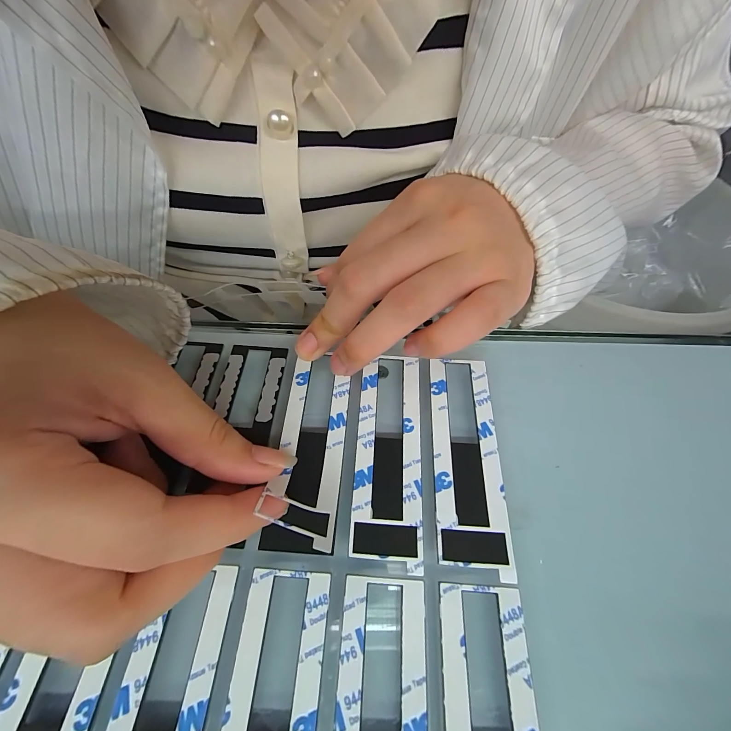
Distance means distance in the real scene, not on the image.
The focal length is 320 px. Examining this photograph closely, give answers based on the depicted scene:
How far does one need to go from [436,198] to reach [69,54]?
149 mm

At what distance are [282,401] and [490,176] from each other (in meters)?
0.14

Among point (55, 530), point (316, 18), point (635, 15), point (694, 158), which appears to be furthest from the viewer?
point (694, 158)

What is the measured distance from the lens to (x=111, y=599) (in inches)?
3.17

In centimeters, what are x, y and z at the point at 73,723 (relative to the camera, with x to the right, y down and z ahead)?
(-8.5, 10.4, 9.2)

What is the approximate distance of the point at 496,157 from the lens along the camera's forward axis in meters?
0.15

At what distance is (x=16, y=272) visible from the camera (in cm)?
9.3

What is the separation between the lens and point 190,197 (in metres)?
0.17

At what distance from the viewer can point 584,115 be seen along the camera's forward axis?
0.663ft

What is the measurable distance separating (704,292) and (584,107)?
1.943ft

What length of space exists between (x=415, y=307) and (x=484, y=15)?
13.8 centimetres

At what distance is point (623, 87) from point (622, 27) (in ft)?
0.10

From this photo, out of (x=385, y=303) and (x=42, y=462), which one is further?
(x=385, y=303)

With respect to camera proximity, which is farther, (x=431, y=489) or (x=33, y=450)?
(x=431, y=489)

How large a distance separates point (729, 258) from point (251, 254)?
80.2 centimetres

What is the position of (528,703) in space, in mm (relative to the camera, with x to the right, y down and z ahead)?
(49, 103, 96)

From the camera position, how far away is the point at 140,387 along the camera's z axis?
102 millimetres

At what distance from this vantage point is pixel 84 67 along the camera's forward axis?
0.12 meters

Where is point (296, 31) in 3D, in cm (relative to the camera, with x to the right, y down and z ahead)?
(-3.0, -14.8, 14.0)

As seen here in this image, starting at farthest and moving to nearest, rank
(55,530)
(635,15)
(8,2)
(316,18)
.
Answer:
1. (635,15)
2. (316,18)
3. (8,2)
4. (55,530)

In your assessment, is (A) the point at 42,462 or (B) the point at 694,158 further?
(B) the point at 694,158

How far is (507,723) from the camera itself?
100 millimetres

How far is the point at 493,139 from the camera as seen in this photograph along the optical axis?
153mm
